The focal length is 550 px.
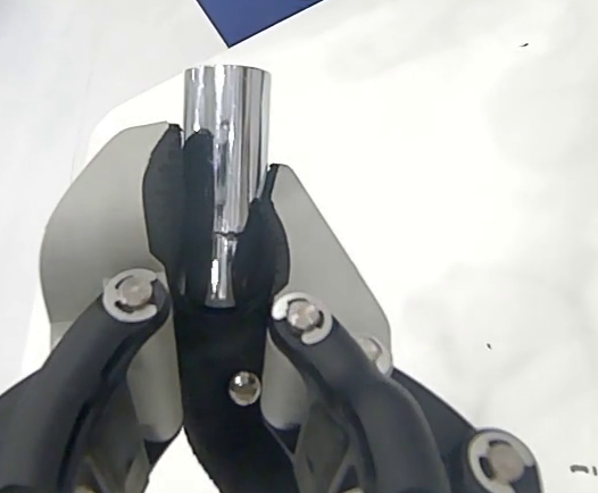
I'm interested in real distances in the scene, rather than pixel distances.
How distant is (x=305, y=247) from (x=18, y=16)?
342.6 cm

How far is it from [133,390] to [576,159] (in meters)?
0.39

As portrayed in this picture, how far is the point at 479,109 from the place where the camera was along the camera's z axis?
17.65 inches

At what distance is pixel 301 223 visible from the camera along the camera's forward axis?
0.11 metres

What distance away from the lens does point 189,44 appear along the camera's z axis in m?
1.84

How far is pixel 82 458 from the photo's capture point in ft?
0.23

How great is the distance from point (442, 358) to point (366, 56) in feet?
1.02

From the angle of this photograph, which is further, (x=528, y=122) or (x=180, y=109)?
(x=180, y=109)

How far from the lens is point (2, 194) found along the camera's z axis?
1.87 metres

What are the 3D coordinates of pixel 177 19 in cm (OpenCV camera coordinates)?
(-45.9, -86.8, 197.2)

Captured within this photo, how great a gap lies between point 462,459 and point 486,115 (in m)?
0.41

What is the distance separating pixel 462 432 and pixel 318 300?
29 millimetres

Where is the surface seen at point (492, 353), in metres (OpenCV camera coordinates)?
(0.115, 0.063, 0.352)

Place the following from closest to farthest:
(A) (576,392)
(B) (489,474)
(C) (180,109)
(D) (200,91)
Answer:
(B) (489,474), (D) (200,91), (A) (576,392), (C) (180,109)

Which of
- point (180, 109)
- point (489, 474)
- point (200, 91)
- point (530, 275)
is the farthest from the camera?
point (180, 109)

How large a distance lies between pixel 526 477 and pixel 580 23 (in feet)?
1.54

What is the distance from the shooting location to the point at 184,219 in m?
0.11

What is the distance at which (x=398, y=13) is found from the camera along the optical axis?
0.55 meters

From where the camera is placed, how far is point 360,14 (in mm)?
577

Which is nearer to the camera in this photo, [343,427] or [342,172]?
[343,427]

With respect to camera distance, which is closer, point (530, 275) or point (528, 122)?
point (530, 275)

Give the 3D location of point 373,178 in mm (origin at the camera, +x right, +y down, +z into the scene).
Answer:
(61, -56, 457)

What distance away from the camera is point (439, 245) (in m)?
0.40
